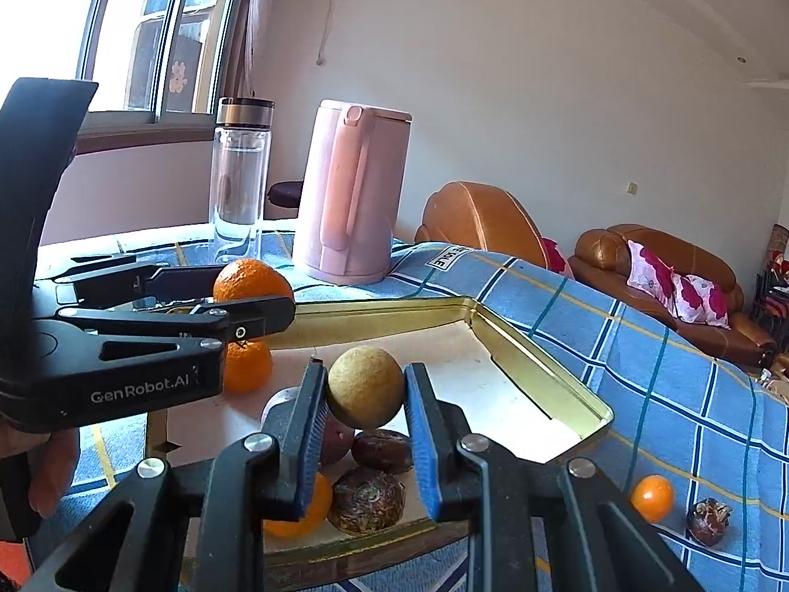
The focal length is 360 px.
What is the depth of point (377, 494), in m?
0.15
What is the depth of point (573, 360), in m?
0.32
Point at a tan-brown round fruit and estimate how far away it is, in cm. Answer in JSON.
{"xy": [365, 378], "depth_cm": 10.7}
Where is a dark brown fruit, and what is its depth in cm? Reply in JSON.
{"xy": [369, 497], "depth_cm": 15.2}
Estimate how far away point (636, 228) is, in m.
2.13
